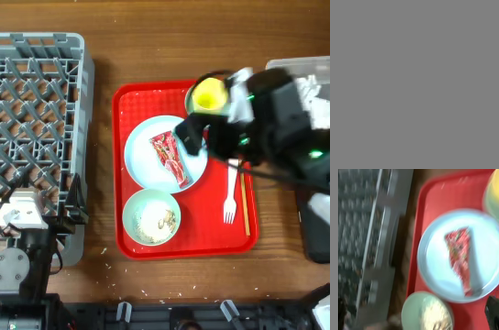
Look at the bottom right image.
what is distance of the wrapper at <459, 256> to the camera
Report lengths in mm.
About 312 millimeters.

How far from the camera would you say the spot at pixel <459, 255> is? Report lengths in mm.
About 312 millimeters.

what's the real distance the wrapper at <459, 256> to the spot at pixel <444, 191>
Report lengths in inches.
About 6.3 inches.

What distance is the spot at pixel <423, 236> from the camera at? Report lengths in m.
About 0.346 meters.

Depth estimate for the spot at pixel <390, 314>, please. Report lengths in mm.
About 408 millimeters.

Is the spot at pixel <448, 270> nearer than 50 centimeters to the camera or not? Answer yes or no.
Yes.

